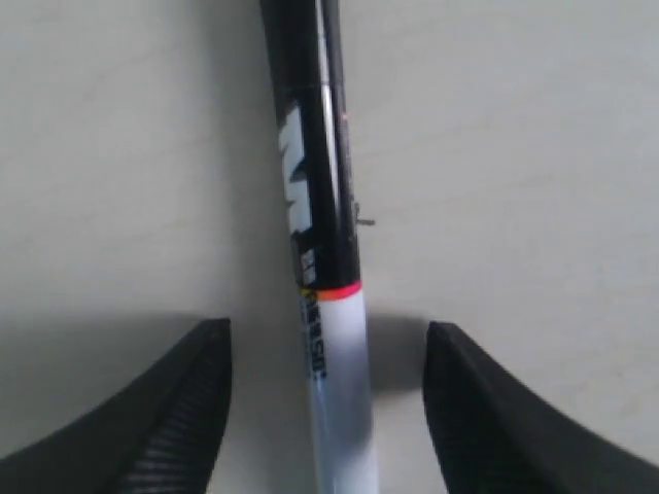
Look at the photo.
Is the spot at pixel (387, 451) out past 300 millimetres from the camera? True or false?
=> false
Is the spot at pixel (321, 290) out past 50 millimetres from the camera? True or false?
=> true
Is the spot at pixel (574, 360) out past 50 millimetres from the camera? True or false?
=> true
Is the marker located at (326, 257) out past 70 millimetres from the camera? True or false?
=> true
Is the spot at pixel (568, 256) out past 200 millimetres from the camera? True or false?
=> false
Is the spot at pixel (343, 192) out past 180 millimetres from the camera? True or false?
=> false
